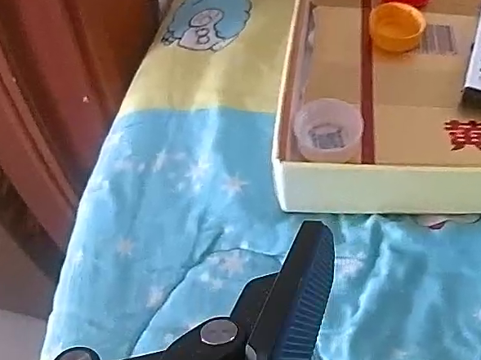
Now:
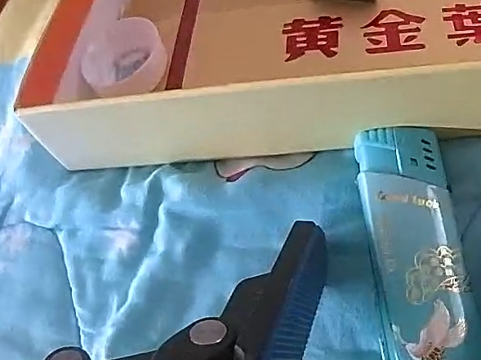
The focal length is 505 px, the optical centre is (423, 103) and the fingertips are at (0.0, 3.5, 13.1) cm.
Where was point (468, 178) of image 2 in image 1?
out of view
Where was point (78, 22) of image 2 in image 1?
[291, 96]
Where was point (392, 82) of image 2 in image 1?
out of view
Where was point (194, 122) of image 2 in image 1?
[410, 188]
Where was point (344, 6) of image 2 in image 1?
out of view
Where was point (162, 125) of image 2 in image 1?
[382, 187]
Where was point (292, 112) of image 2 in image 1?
[475, 188]
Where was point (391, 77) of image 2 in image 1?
out of view
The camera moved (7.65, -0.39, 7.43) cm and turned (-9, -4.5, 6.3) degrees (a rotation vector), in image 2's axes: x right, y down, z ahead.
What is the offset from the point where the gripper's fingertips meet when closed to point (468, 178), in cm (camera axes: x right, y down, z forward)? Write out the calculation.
Same point in image 1: out of view, so can't triangulate
Depth ~ 13.5 cm
Right of the camera = (x - centre x) * depth / focal length = (468 - 423) * 13.5 / 505 = 1.2 cm
Down from the camera = (y - centre y) * depth / focal length = (178 - 103) * 13.5 / 505 = 2.0 cm
From the fingertips = (right, down, depth) - fingertips = (1.2, 2.0, 13.5) - (0.0, 3.5, 13.1) = (1.2, -1.5, 0.4) cm
If I closed now, would that point be between the fingertips? maybe
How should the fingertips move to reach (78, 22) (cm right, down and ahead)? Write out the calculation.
Same point in image 1: (291, 96)
Lens distortion: too large to triangulate
Depth ~ 14.4 cm
Right of the camera ~ -12.0 cm
Down from the camera ~ -2.8 cm
From the fingertips = (right, down, depth) - fingertips = (-12.0, -2.8, 14.4) - (0.0, 3.5, 13.1) = (-12.0, -6.3, 1.3) cm
If I closed now, would that point be between the fingertips? no
